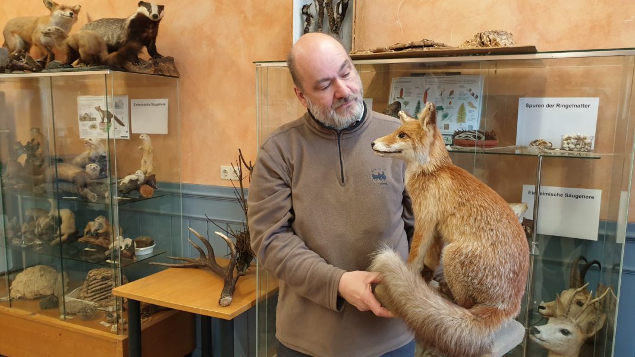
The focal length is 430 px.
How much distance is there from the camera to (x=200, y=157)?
270cm

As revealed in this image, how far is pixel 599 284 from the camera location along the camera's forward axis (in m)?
1.59

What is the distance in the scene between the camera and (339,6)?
205 cm

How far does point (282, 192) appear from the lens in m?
1.36

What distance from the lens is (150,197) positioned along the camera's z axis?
8.75 ft

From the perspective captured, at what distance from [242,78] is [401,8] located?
99cm

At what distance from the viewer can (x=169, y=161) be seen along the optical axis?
272cm

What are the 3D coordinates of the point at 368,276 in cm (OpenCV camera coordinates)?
(13, 26, 112)

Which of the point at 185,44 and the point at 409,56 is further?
the point at 185,44

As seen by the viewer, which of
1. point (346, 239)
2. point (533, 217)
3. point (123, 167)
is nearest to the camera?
point (346, 239)

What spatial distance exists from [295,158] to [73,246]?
2.11m

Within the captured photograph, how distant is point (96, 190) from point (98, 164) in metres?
0.17

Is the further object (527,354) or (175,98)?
(175,98)

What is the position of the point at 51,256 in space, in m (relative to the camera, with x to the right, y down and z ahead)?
(-1.76, 0.52, 2.84)

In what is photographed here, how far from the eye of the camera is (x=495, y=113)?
1.72 metres

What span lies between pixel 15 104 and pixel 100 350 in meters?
1.76

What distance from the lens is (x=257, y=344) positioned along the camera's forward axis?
2039mm

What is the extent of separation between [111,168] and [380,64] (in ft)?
5.27

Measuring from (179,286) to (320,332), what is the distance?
108cm

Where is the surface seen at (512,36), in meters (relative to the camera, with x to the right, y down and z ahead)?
(0.75, -0.55, 1.65)

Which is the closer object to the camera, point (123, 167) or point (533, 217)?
point (533, 217)

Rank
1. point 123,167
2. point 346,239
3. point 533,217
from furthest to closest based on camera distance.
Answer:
point 123,167 → point 533,217 → point 346,239

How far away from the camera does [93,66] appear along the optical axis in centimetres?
238
